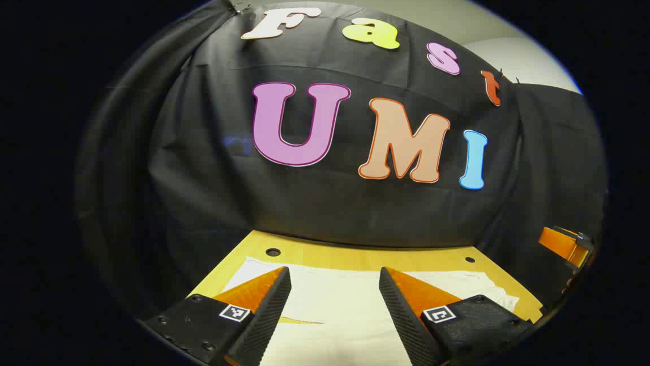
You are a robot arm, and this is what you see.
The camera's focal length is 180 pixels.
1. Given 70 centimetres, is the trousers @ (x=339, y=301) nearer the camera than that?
yes
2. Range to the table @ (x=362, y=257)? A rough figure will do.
Its depth is about 53 centimetres.
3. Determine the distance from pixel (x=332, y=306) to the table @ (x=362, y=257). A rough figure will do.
They're about 25 centimetres apart.
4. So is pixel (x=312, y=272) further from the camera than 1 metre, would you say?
no
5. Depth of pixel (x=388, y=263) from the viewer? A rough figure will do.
50 centimetres, roughly.
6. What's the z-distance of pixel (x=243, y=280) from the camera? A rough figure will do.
Pixel (x=243, y=280) sits about 35 centimetres away.
